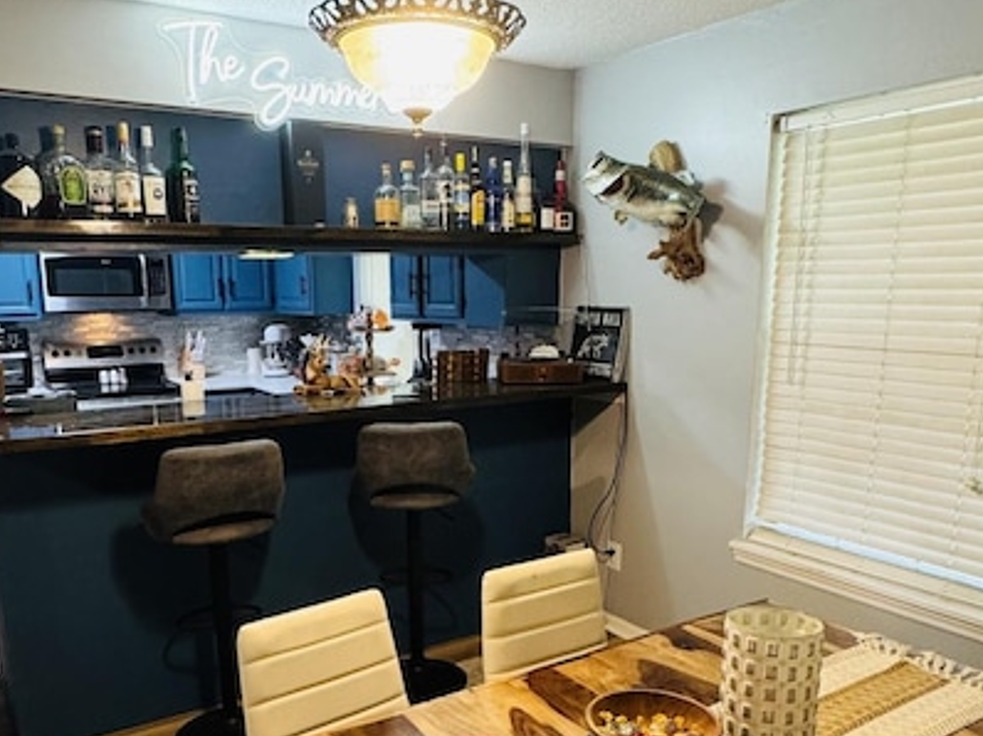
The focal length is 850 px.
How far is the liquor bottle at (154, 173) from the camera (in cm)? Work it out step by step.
Endpoints: (147, 125), (156, 221)
True span: about 33.4 cm
Span in pixels = sqrt((156 - 147)^2 + (221 - 125)^2) = 96 px
Depth = focal length * true span / span in pixels = 850 * 33.4 / 96 = 295.7 cm
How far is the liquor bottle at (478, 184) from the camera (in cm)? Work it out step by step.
Endpoints: (477, 146), (476, 230)
True span: about 35.7 cm
Span in pixels = sqrt((477 - 476)^2 + (230 - 146)^2) = 84 px
Depth = focal length * true span / span in pixels = 850 * 35.7 / 84 = 361.3 cm
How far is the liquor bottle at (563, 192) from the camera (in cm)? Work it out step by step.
Endpoints: (563, 150), (565, 234)
True span: about 37.5 cm
Span in pixels = sqrt((565 - 563)^2 + (234 - 150)^2) = 84 px
Depth = focal length * true span / span in pixels = 850 * 37.5 / 84 = 379.5 cm
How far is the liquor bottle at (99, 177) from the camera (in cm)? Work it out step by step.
Endpoints: (96, 125), (102, 219)
True span: about 31.2 cm
Span in pixels = sqrt((102 - 96)^2 + (219 - 125)^2) = 94 px
Depth = focal length * true span / span in pixels = 850 * 31.2 / 94 = 282.1 cm
